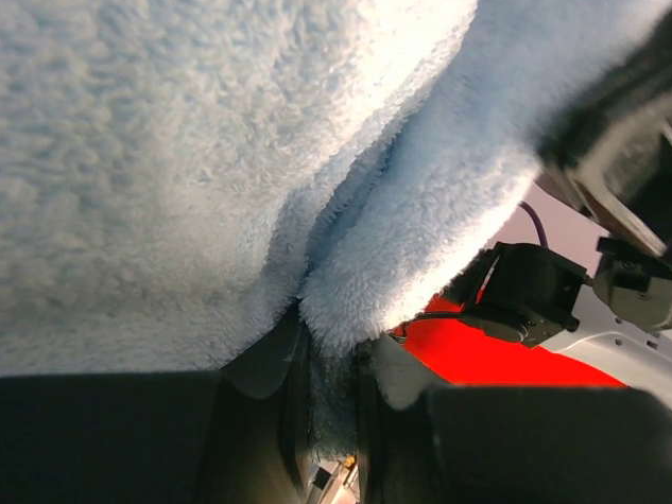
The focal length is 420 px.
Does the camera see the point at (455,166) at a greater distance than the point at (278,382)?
yes
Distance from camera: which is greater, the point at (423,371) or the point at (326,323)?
point at (326,323)
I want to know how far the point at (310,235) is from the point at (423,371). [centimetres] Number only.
5.4
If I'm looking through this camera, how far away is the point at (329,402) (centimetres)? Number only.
11.5
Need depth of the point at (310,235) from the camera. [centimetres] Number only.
11.9
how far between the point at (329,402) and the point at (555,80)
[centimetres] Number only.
10.2
